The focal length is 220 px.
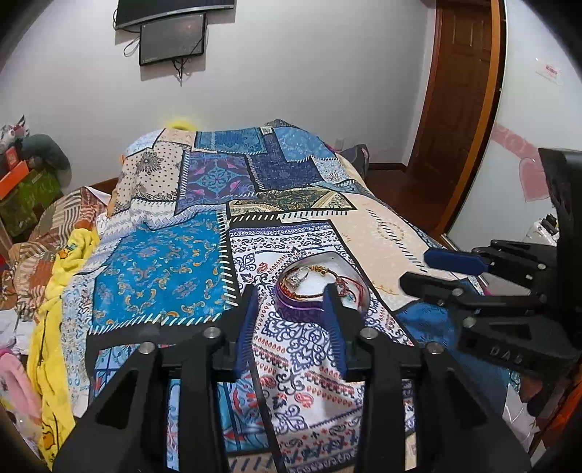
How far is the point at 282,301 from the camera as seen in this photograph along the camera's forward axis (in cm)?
21.8

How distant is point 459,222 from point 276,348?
132.4cm

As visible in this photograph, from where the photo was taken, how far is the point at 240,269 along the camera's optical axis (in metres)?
0.283

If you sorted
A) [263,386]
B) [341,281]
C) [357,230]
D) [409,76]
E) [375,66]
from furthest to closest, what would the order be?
[409,76], [375,66], [357,230], [341,281], [263,386]

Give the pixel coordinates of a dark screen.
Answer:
(171, 40)

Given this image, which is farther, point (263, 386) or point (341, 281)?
point (341, 281)

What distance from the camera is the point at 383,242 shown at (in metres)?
0.359

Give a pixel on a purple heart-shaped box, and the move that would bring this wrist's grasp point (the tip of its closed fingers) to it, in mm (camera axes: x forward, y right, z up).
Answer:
(302, 310), offset (84, 11, -41)

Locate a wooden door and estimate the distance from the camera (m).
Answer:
(459,102), 1.210 m

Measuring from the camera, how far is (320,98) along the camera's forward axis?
1420 mm

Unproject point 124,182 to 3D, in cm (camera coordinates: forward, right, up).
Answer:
(50.2, -48.6, 15.0)

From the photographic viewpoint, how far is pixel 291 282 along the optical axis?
237mm

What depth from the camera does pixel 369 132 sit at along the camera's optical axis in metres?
1.751

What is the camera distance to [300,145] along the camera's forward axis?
2.465 ft

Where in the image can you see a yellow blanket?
[62,284]

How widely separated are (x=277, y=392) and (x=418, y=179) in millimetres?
2276

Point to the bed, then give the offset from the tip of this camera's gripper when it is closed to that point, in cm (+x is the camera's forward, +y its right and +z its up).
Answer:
[182, 262], offset (16.3, -15.7, -0.6)

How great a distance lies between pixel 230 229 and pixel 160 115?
130.2cm

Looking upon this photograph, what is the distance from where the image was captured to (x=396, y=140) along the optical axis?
1901 mm

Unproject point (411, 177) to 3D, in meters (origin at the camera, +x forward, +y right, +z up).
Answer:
(2.007, 1.227, 0.583)

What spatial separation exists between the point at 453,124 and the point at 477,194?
0.915 meters
